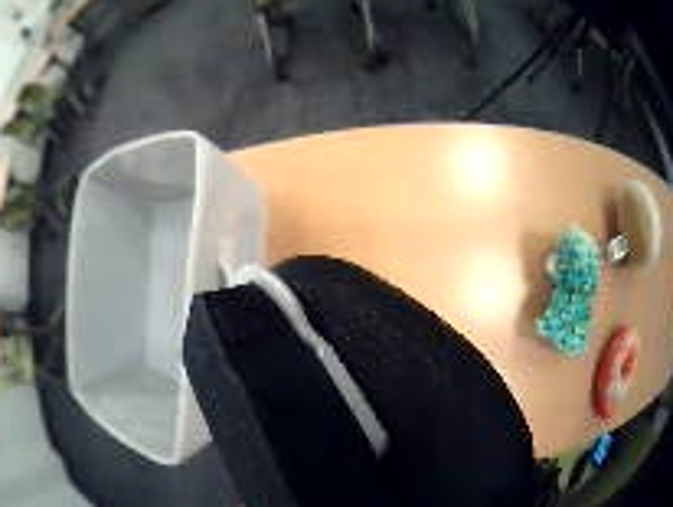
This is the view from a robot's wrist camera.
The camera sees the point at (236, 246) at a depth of 27.0 centimetres.
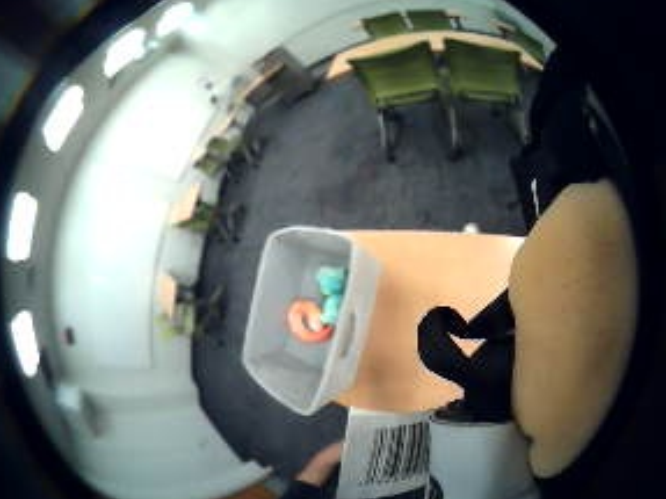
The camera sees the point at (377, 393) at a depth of 34.9 centimetres.
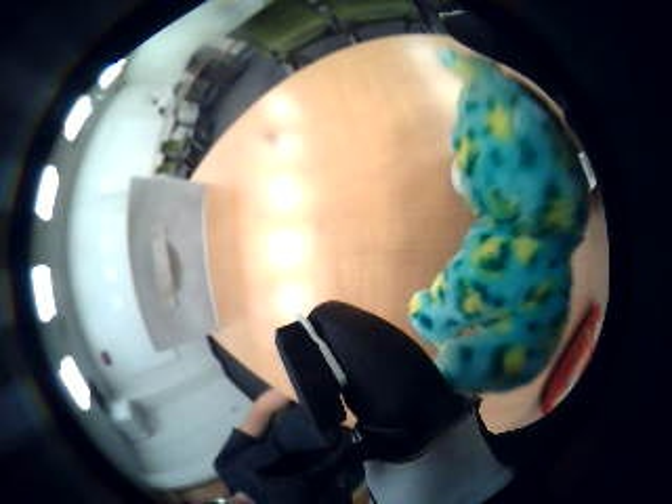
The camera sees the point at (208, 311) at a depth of 29.1 centimetres.
